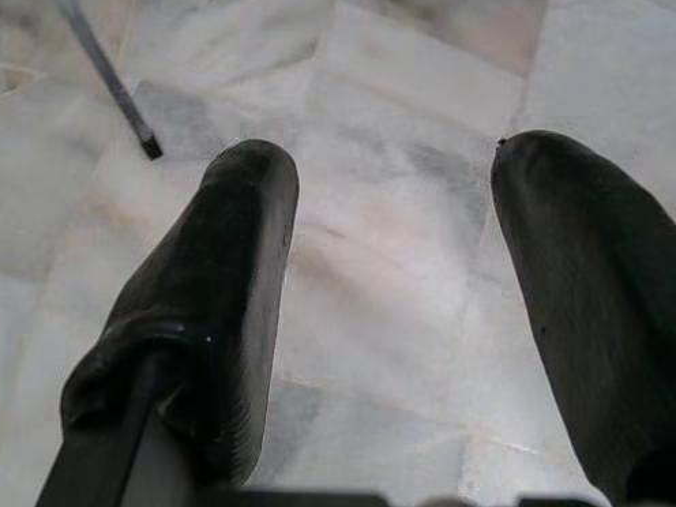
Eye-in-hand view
A string stretched from the surface at (615, 87) to the surface at (225, 251) would measure 90 centimetres.
For the surface at (225, 251) versus the surface at (364, 239), closer to the camera is the surface at (225, 251).
In this image, the depth of the surface at (367, 398) is roughly 70 centimetres.
